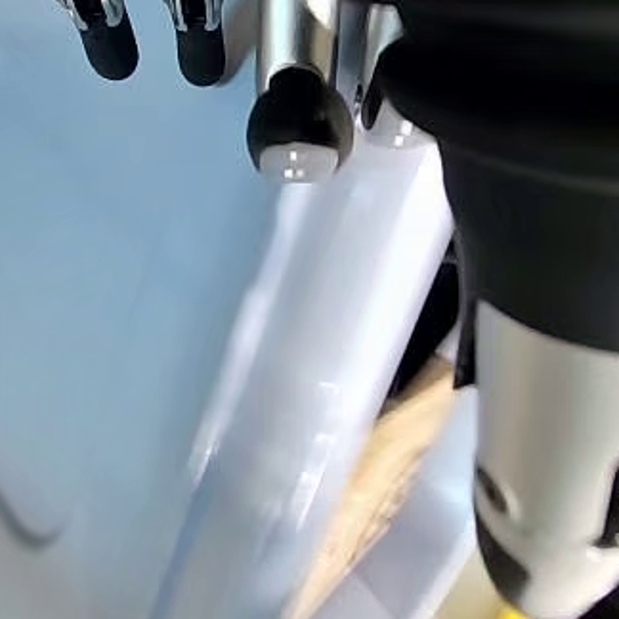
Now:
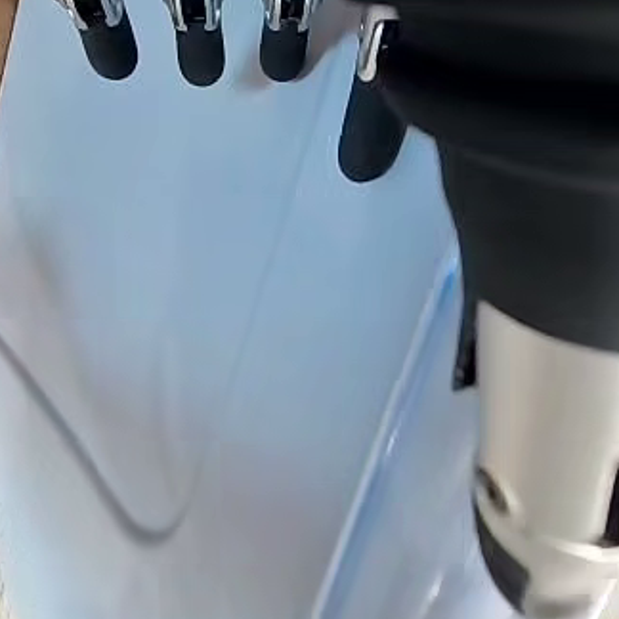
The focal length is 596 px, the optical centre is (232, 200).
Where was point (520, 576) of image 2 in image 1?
on the gripper
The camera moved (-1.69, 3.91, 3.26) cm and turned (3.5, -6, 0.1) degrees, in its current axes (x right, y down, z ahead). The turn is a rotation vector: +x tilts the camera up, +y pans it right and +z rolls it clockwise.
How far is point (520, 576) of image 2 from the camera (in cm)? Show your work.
Match in image 1: it moves with the camera, so can't triangulate
Estimated depth ≈ 7.9 cm
